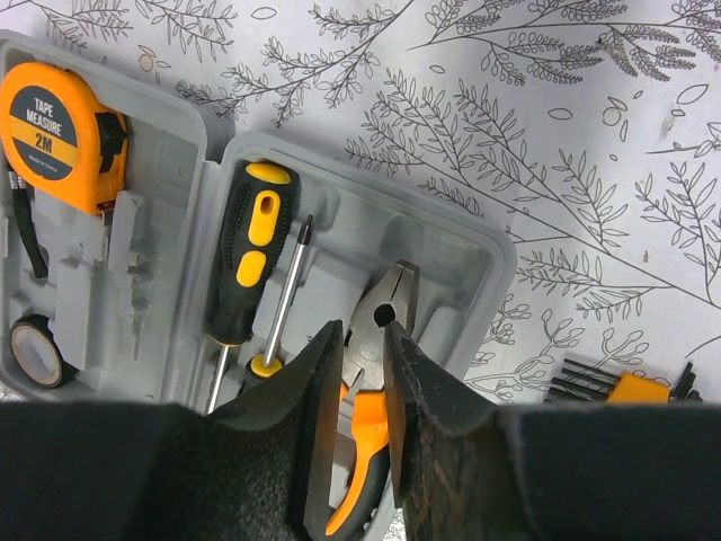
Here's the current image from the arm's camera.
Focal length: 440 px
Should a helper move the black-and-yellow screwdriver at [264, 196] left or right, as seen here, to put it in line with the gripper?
right
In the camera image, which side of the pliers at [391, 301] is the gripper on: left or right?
left
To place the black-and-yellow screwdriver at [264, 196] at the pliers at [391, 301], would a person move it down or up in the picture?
down
